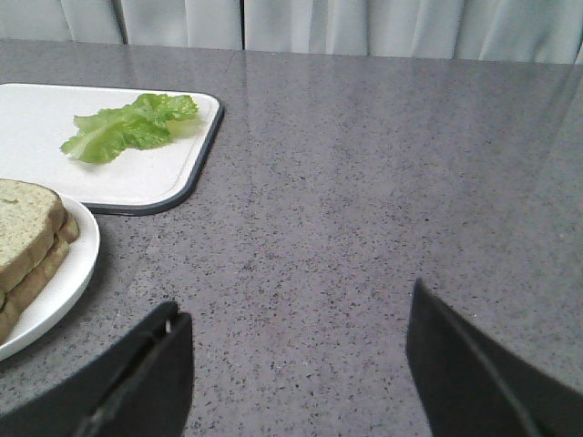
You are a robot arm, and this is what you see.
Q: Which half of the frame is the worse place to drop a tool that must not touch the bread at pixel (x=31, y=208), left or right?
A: left
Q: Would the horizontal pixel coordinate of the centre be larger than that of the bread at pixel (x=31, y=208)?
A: yes
